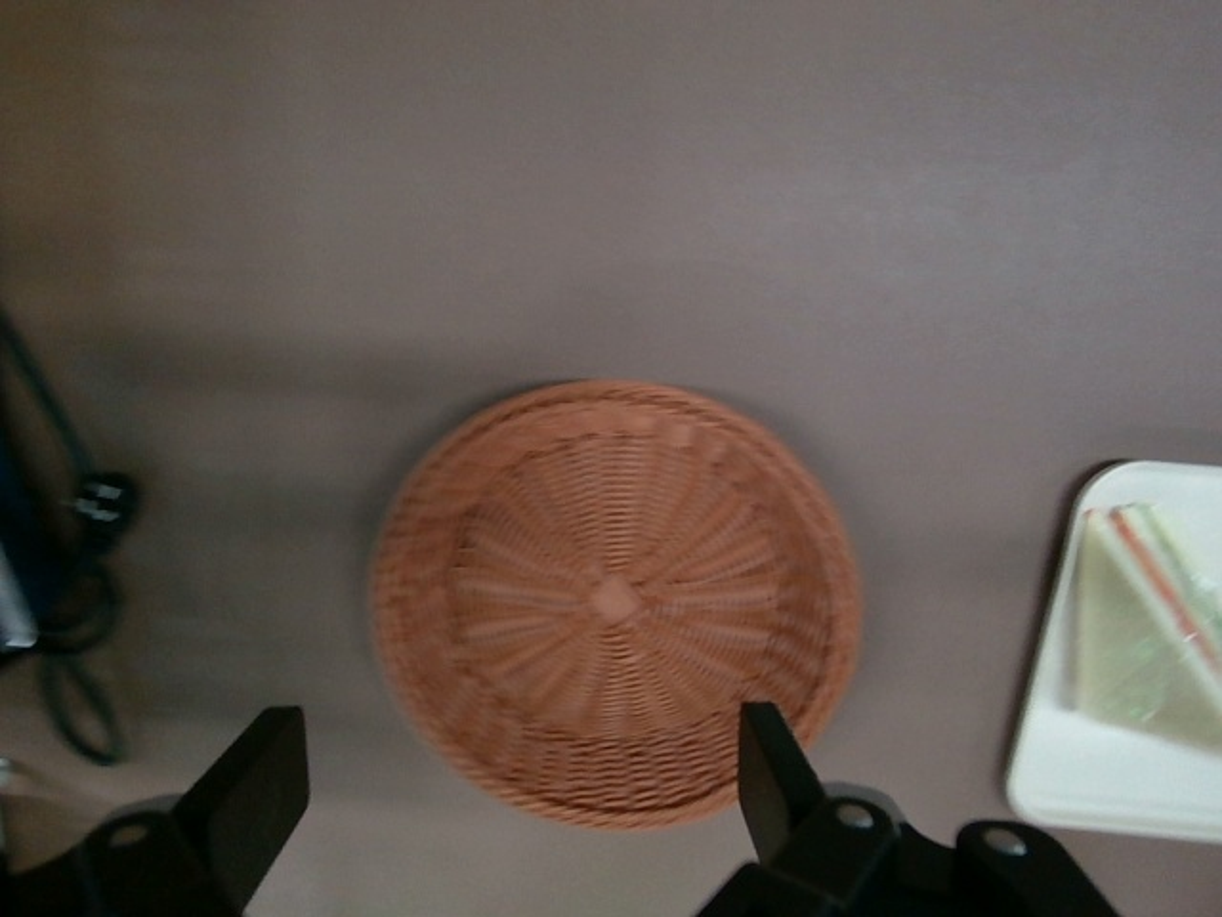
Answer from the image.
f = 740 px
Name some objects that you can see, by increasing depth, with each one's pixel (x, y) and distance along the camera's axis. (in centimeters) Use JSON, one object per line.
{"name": "black power cable", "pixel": [104, 505], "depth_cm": 47.8}
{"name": "wrapped sandwich", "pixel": [1150, 616], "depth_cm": 48.0}
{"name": "round wicker basket", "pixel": [581, 593], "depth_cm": 48.8}
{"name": "white plastic tray", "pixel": [1068, 768], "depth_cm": 51.2}

